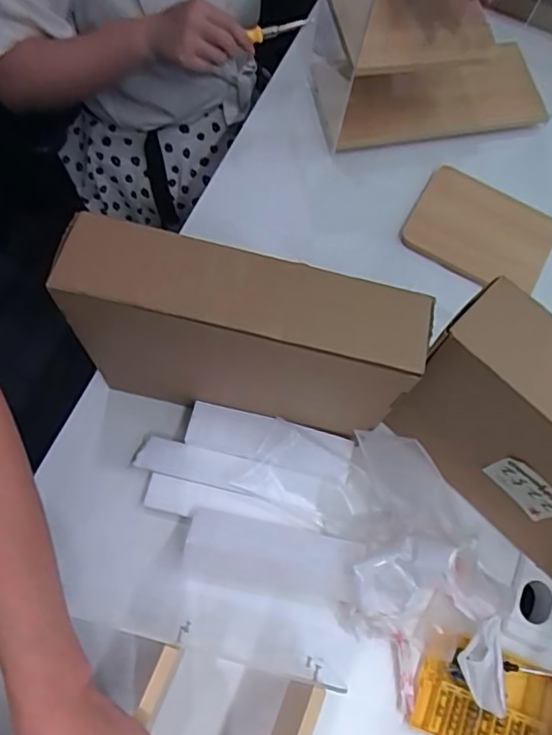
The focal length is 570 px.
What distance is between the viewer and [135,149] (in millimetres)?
1083

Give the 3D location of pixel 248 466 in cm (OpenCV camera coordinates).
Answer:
(-3.2, 11.8, 68.0)

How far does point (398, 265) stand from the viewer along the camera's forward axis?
83.3cm

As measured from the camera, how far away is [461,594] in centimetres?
63.7

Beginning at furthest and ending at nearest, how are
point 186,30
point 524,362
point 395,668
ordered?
point 186,30 → point 395,668 → point 524,362

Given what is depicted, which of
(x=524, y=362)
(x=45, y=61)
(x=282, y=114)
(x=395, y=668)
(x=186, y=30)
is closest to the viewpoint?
(x=524, y=362)

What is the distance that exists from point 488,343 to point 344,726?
455 millimetres

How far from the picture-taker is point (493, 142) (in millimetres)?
867

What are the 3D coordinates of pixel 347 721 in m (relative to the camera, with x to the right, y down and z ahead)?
(0.080, 0.391, 0.622)

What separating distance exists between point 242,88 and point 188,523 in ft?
2.511

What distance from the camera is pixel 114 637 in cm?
63.7

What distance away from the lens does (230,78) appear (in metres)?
1.018

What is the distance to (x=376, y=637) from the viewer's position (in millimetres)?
638

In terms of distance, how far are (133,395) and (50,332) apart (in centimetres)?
77.9

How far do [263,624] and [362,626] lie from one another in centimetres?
11.0

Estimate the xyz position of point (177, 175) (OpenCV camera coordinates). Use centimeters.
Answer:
(-18.7, -36.7, 111.1)

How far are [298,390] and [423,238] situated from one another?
0.358 meters

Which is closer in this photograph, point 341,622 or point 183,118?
point 341,622

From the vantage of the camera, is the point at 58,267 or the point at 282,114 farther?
the point at 282,114

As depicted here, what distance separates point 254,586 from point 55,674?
0.905 ft

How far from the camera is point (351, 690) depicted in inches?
24.88

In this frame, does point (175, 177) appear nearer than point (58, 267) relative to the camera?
No

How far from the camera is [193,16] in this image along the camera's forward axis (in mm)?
672
